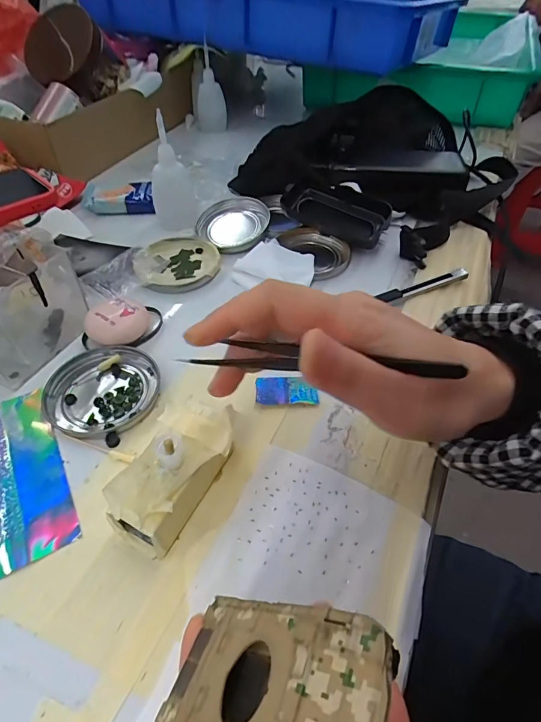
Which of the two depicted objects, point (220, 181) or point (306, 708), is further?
point (220, 181)

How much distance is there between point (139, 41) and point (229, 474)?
687 millimetres

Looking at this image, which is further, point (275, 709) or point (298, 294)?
point (298, 294)

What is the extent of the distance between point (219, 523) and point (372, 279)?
26.7 cm

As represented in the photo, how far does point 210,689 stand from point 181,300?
0.290 meters

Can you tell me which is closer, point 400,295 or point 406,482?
point 406,482

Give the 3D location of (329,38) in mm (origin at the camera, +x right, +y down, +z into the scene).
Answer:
(74, -401, 513)

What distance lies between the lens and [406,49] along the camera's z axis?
1.828ft

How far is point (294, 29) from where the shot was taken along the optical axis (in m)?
0.528

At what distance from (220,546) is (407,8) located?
588mm

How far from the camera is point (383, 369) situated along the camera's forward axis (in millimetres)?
167

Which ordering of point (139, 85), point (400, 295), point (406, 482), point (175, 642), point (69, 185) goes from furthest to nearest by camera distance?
point (139, 85) > point (69, 185) > point (400, 295) > point (406, 482) > point (175, 642)

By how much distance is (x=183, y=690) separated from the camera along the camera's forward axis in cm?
15.1

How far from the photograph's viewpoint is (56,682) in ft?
0.624

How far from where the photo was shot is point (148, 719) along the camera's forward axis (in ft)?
0.592

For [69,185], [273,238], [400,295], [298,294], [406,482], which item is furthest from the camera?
[69,185]

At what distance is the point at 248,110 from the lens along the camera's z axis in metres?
0.889

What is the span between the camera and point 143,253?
0.406 m

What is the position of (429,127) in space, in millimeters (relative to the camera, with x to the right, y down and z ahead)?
(207, -303, 538)

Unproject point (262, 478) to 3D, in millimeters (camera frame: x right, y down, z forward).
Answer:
(-5, 73, 255)

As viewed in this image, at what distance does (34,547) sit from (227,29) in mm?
655

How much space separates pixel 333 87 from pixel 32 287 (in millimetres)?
558

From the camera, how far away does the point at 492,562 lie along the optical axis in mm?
417
